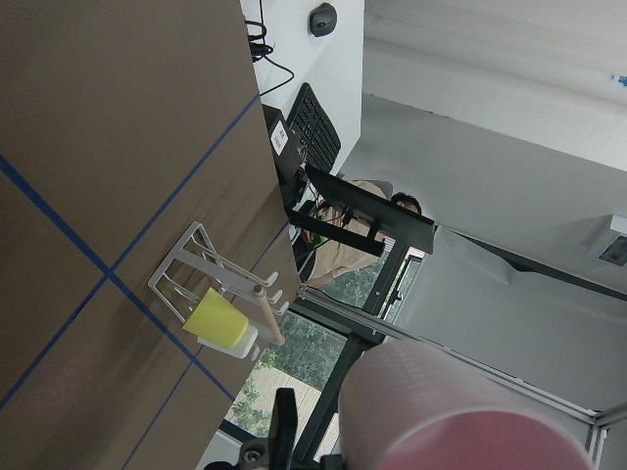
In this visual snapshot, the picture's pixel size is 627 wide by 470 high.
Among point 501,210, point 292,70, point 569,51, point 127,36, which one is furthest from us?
point 501,210

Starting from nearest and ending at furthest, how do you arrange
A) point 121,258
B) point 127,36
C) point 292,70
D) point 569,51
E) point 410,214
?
1. point 127,36
2. point 121,258
3. point 410,214
4. point 292,70
5. point 569,51

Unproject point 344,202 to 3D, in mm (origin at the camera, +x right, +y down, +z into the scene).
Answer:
(77, -90, 1151)

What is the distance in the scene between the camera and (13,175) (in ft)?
1.46

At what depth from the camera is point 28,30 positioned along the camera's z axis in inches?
16.02

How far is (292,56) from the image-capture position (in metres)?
1.07

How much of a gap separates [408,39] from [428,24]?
14.5 centimetres

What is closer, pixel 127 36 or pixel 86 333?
pixel 127 36

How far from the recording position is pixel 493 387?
16.7cm

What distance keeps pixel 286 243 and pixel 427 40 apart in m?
1.73

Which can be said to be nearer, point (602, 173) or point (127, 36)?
point (127, 36)

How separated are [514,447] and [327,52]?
1215 mm

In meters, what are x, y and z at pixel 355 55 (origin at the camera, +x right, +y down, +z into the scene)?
(0.129, -0.572, 1.427)

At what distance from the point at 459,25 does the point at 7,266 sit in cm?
253.4

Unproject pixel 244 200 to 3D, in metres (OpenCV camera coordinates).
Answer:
(-0.138, -0.074, 0.904)

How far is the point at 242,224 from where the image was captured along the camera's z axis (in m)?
0.94

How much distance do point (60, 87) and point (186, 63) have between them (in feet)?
0.63

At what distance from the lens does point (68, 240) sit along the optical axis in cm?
53.6

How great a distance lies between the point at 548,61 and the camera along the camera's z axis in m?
2.25

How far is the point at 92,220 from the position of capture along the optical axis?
56.0 centimetres

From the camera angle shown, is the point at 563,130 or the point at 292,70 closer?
the point at 292,70

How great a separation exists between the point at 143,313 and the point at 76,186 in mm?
280

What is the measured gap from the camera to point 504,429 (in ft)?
0.59
